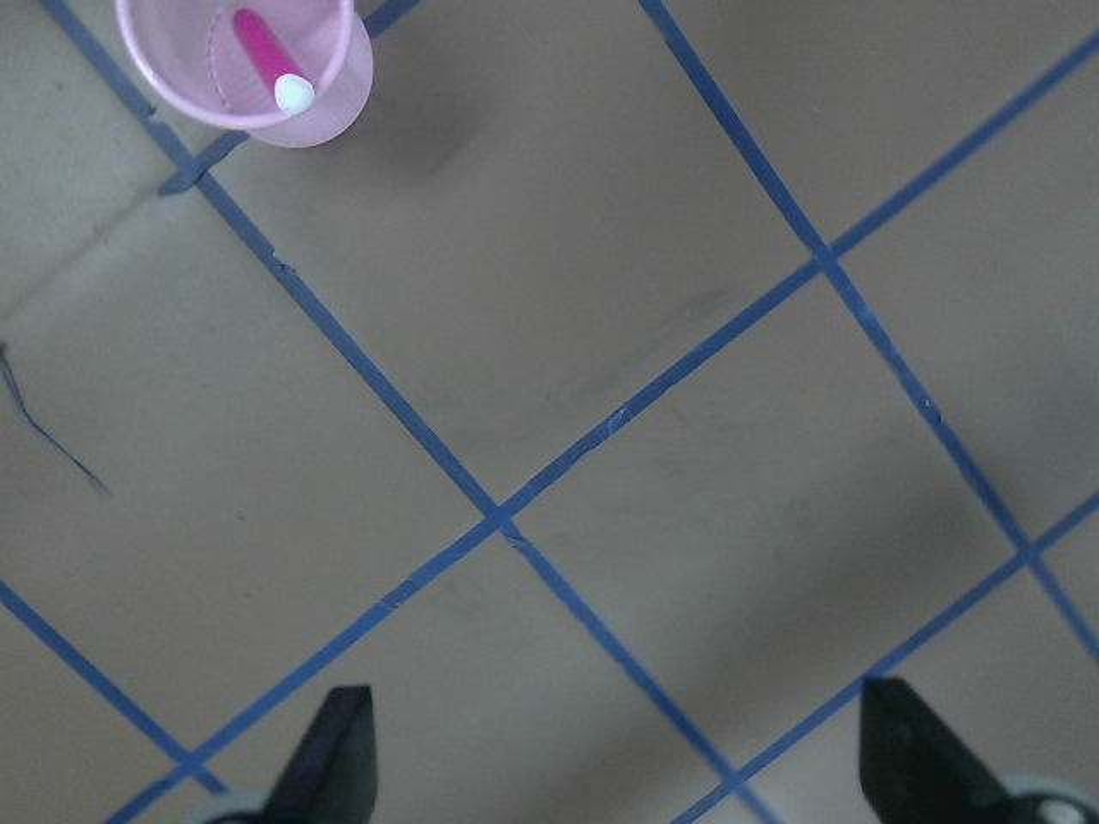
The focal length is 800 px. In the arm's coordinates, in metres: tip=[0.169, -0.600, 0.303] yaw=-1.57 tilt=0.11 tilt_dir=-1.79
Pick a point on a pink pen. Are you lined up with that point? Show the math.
Pink pen: pixel (284, 78)
Where the gripper would land: (519, 443)
Error right in the picture: about -0.093 m
Error up in the picture: about 0.167 m
Picture right, in the arm's axes = (cos(yaw), sin(yaw)) = (cos(-1.57), sin(-1.57)) = (0.001, -1.000)
Picture up, in the arm's axes = (-sin(yaw), cos(yaw)) = (1.000, 0.001)
Move = error right * picture right + error up * picture up = -0.093 * (0.001, -1.000) + 0.167 * (1.000, 0.001) = (0.167, 0.093) m
New position = tip + move = (0.169, -0.600) + (0.167, 0.093) = (0.336, -0.507) m
Distance to move = sqrt(0.167^2 + 0.093^2) = 0.191 m
Lined up (within 0.02 m)? 0.191 >= 0.02, so no
